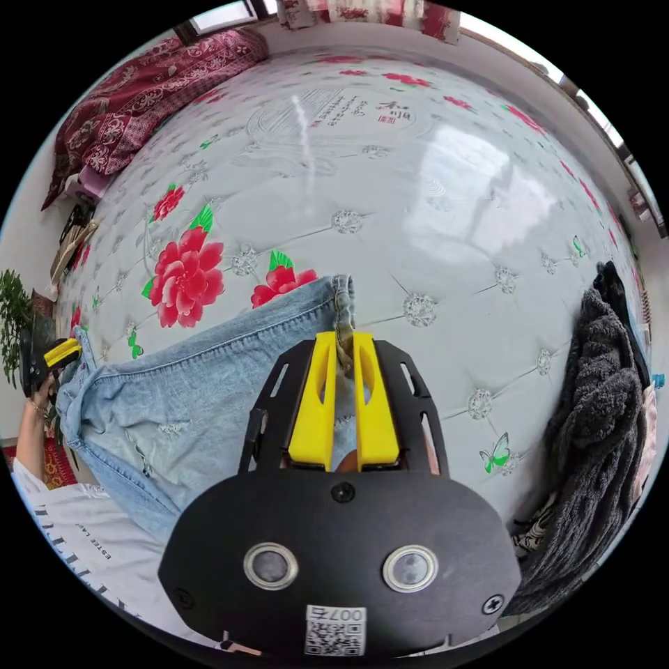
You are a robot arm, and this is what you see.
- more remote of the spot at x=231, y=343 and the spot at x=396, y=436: The spot at x=231, y=343
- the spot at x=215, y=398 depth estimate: 7.0 in
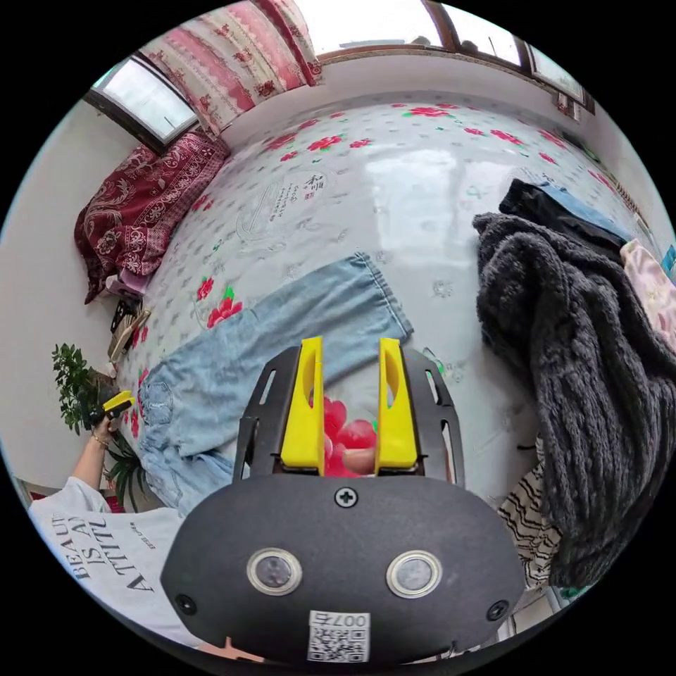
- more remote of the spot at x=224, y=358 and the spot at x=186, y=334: The spot at x=186, y=334
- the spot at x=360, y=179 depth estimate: 15.6 in
